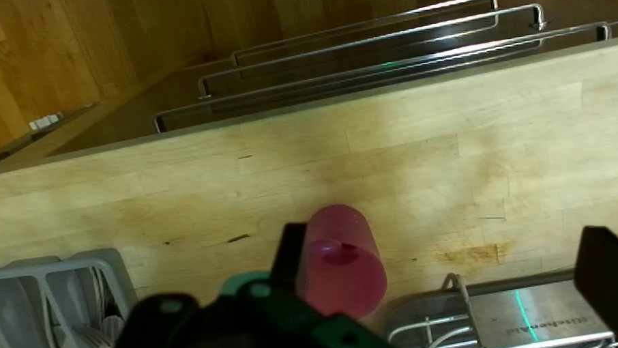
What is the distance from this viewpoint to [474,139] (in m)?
0.417

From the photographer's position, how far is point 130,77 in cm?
137.4

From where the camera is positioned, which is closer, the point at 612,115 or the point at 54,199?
the point at 612,115

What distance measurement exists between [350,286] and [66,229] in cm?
27.1

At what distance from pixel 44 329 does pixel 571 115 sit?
1.750 feet

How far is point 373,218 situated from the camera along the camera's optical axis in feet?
1.483

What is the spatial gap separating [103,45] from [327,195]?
3.649 ft

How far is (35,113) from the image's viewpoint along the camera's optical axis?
143.0 centimetres

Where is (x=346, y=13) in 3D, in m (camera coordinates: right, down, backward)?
(0.096, -0.404, -1.275)

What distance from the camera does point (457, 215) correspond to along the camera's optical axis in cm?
44.6

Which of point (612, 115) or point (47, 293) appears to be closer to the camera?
point (612, 115)

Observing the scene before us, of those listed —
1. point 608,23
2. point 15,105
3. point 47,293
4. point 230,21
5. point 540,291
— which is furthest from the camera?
point 15,105

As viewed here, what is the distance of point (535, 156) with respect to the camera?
16.50 inches

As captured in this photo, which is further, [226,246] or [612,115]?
[226,246]

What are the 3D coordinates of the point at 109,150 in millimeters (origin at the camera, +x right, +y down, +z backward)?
(-170, -20, -444)

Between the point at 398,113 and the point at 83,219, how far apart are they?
29.8cm

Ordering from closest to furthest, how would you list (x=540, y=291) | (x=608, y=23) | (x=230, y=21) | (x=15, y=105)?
(x=540, y=291) < (x=608, y=23) < (x=230, y=21) < (x=15, y=105)

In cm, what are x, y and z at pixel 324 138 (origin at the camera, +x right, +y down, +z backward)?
(1.3, -3.0, -42.4)

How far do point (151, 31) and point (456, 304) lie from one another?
3.762 feet

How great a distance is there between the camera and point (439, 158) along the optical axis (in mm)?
425

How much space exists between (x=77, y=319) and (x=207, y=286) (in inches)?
4.65

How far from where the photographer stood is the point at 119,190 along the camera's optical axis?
1.496ft

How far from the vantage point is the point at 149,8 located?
1.307 metres
